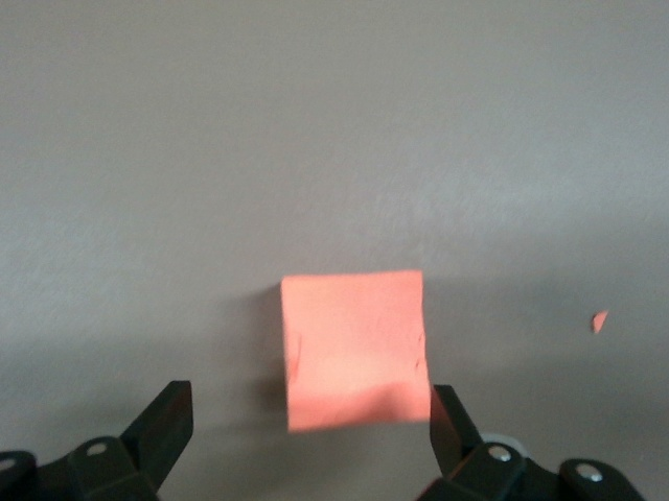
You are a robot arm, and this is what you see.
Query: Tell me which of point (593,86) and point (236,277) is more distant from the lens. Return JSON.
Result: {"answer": "point (593,86)"}
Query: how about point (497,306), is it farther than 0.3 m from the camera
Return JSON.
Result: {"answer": false}
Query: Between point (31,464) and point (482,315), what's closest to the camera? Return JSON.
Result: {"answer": "point (31,464)"}
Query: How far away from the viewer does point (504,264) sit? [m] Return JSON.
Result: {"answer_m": 0.232}
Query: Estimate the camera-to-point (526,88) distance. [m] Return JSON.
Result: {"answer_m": 0.244}
